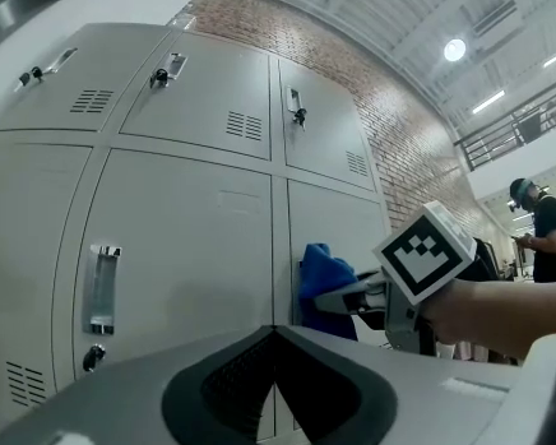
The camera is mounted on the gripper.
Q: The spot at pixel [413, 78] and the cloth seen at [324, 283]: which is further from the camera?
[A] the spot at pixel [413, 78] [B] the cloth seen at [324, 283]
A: A
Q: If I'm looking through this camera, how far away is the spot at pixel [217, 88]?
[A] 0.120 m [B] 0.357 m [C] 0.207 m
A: B
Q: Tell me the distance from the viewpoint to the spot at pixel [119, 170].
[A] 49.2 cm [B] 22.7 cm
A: B
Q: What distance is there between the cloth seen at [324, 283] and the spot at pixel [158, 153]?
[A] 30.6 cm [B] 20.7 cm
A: A
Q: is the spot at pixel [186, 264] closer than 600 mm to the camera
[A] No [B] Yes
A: B
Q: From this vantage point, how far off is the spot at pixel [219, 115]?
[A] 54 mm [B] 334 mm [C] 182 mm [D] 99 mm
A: B
